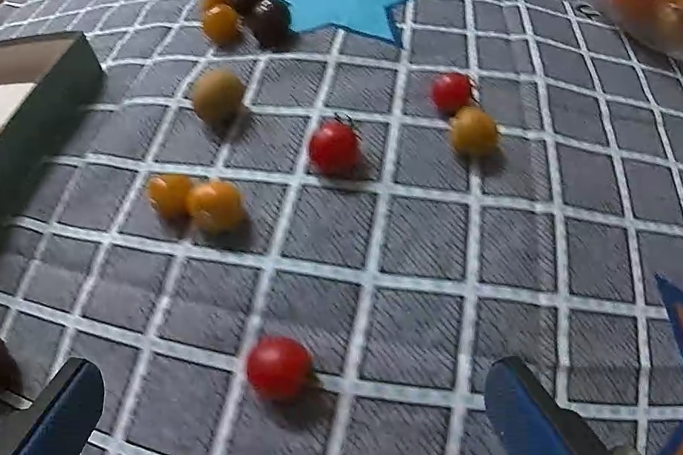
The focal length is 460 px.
Between the blue star at <348, 0> and the red tomato at <278, 366>, the object deeper in the scene is the blue star.
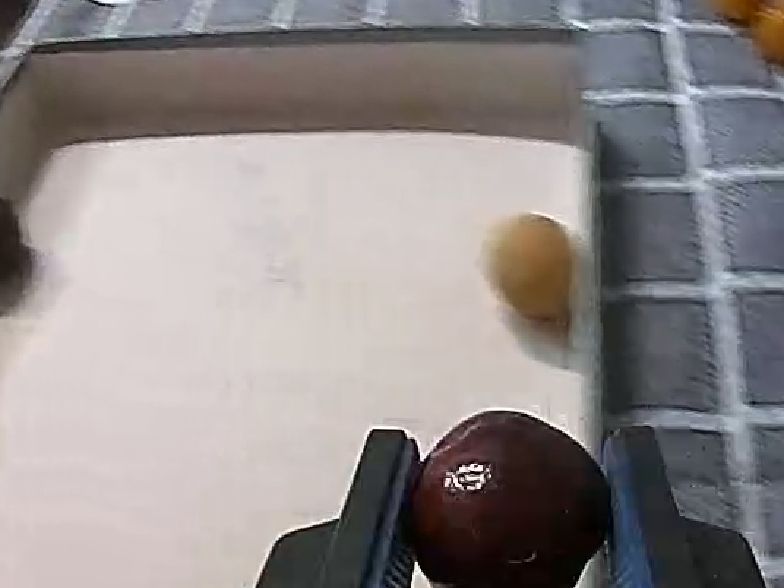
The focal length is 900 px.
Between the white tray at <212, 395> and the dark red fruit at <508, 519>, the object deeper in the scene is the white tray.
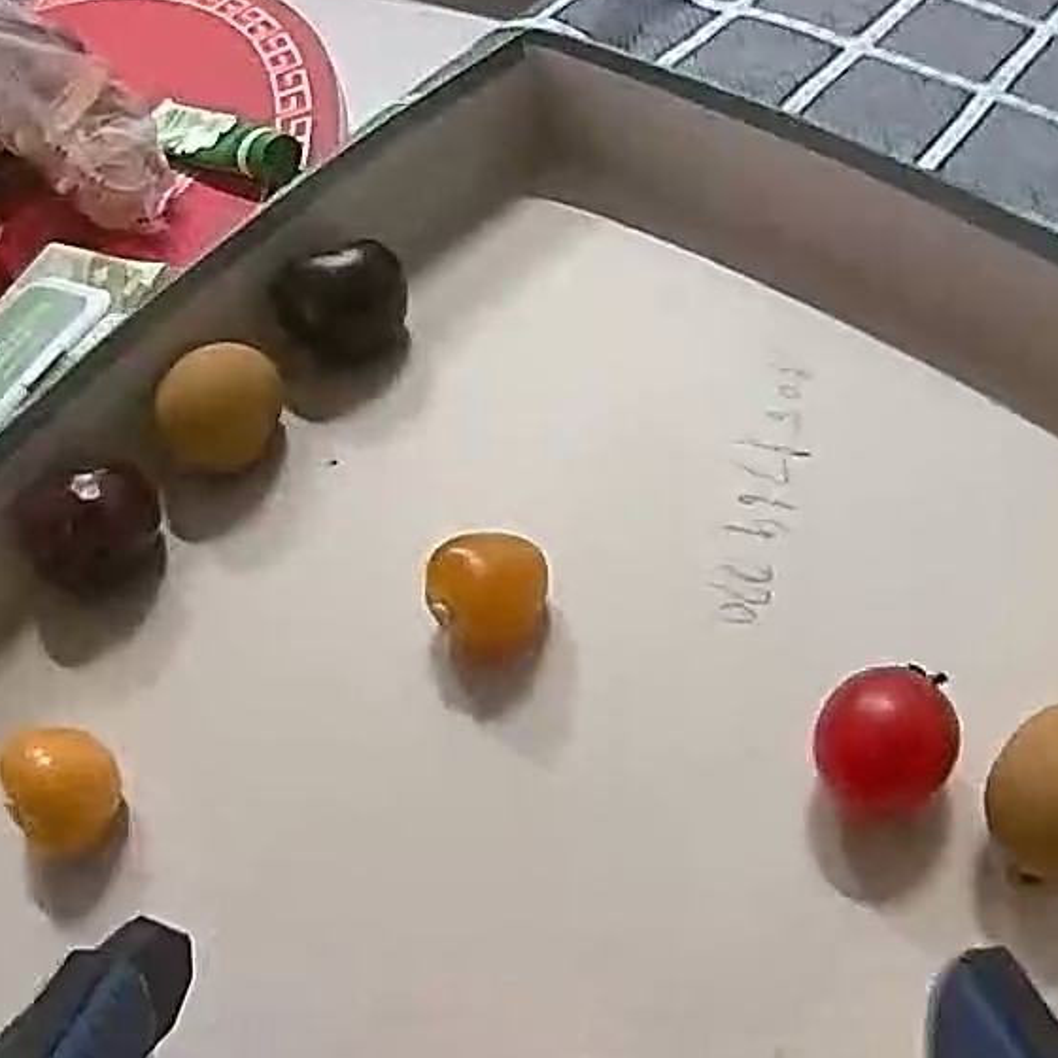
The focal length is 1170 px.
Between the shallow white tray at <941, 501> and the red tomato at <885, 733>, the object deeper in the scene is the shallow white tray.
